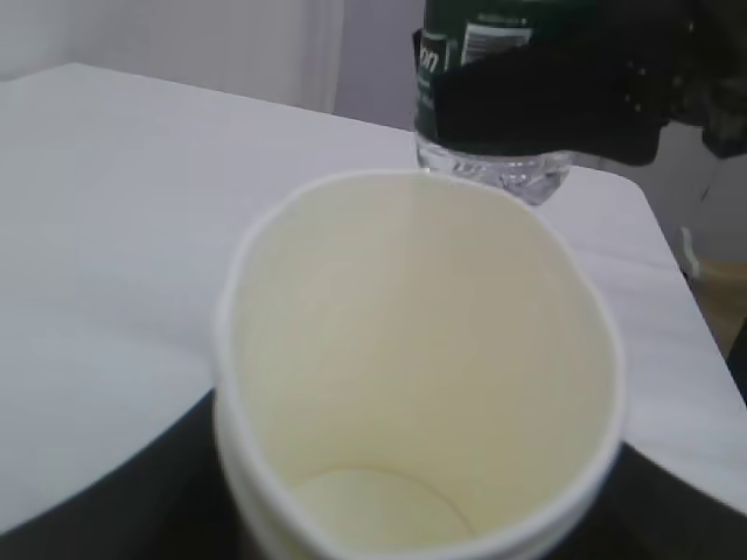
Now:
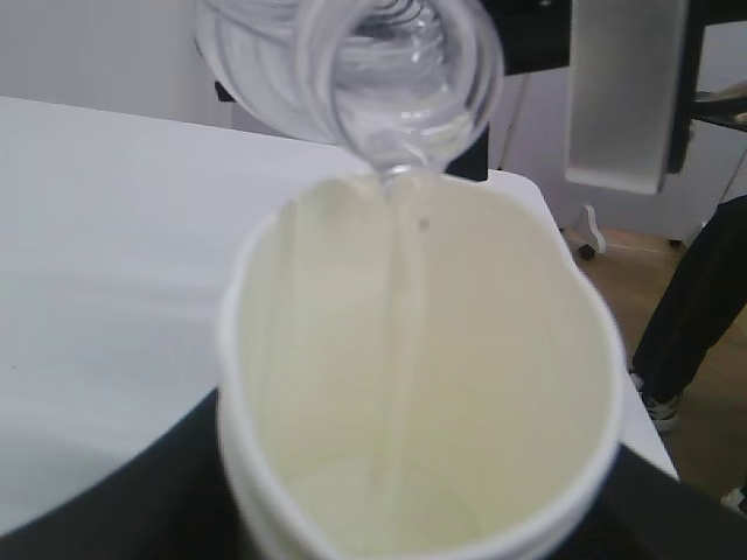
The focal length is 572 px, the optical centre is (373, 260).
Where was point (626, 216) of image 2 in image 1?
[726, 242]
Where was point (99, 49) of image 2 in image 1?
[226, 47]
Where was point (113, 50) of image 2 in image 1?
[238, 49]
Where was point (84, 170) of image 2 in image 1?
[228, 144]
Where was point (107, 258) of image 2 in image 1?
[251, 214]
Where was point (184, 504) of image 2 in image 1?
on the gripper
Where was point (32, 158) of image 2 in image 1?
[185, 130]
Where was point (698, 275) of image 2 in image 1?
out of view
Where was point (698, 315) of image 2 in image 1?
out of view
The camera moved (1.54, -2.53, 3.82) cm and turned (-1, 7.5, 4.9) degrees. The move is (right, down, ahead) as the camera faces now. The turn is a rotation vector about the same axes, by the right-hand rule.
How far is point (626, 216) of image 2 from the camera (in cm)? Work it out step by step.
Match in image 1: (726, 242)
Lens distortion: small
Corrected for the turn = (726, 242) rotated by (1, -7.5, -4.9) degrees = (627, 208)
Disparity in y = 208 - 216 = -8 px, too small to triangulate
Depth ≈ 171.7 cm
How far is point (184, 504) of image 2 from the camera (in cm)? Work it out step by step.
Match in image 1: it moves with the camera, so can't triangulate
Depth ≈ 7.2 cm
